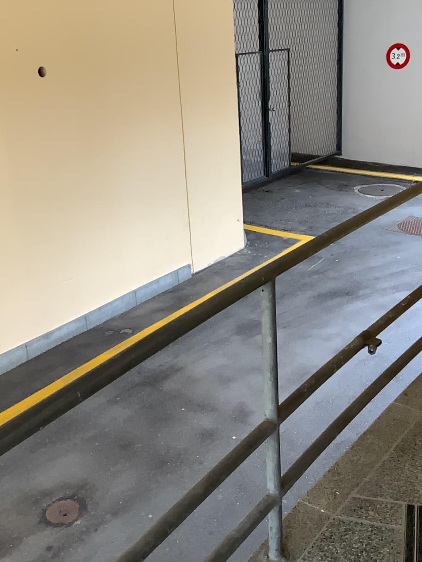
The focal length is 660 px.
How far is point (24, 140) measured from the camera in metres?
4.92

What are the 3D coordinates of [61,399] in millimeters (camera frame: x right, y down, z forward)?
(-268, 212, 1215)

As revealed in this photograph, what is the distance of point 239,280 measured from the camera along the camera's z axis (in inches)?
65.0

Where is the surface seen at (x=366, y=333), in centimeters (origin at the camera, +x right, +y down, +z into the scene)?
(56, 19, 238)

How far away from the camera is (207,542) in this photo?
303 centimetres

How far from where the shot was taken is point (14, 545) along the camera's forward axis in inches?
136

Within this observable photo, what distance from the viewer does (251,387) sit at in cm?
473

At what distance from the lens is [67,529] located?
3.52m

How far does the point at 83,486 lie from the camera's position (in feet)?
12.6

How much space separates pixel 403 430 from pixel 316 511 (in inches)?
23.9

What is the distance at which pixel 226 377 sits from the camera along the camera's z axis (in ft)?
16.0

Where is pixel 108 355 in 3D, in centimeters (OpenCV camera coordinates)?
(-20, 14, 129)

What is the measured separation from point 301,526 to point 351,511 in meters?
0.18

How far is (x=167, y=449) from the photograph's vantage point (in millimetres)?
4093
